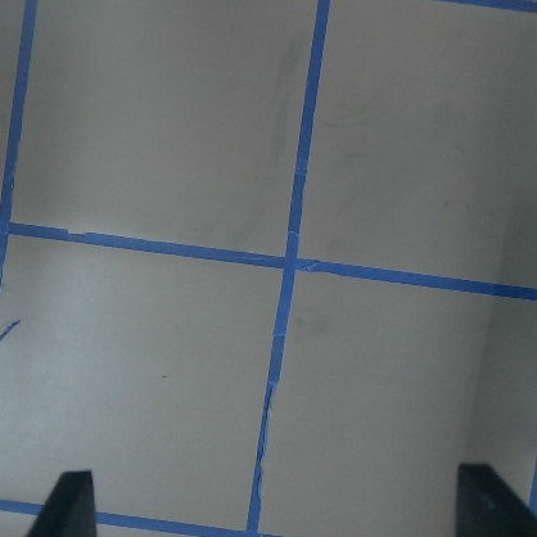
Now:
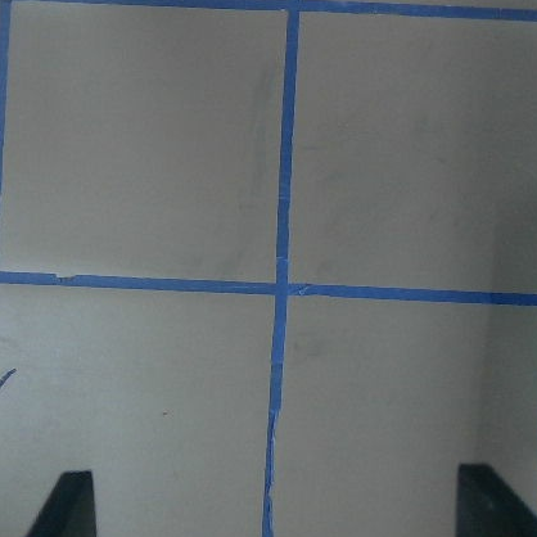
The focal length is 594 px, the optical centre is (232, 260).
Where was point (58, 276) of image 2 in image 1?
[69, 232]
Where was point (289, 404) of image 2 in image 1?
[288, 377]
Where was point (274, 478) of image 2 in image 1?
[266, 449]
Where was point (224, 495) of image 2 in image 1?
[216, 461]
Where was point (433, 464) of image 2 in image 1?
[424, 448]
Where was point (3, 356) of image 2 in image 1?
[8, 307]
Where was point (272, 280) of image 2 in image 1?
[282, 254]
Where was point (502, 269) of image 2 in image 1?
[511, 262]
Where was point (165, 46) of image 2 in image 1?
[194, 11]
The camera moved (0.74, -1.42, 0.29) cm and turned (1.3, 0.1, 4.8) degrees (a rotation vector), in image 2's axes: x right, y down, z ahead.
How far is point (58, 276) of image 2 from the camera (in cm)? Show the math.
In image 1: (69, 232)
Lens distortion: small
Without the rotation = (69, 232) rotated by (-1.3, -0.1, -4.8) degrees = (67, 259)
Disparity in y = 259 − 276 = -17 px
Pixels from centre = 259 − 260 = -1 px
Depth = (focal length × move down − pixels from centre × move ahead) ÷ disparity = (594 × (-1.42) − (-1) × 0.29) ÷ (-17) = (-843.48 − (-0.29)) ÷ (-17) = -843.19 ÷ (-17) = 49.6 cm
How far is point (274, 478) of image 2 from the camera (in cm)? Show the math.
In image 1: (266, 449)
Lens distortion: small
Without the rotation = (266, 449) rotated by (-1.3, -0.1, -4.8) degrees = (282, 460)
Disparity in y = 460 − 478 = -18 px
Pixels from centre = 460 − 260 = 200 px
Depth = (focal length × move down − pixels from centre × move ahead) ÷ disparity = (594 × (-1.42) − 200 × 0.29) ÷ (-18) = (-843.48 − 58) ÷ (-18) = -901.48 ÷ (-18) = 50.1 cm
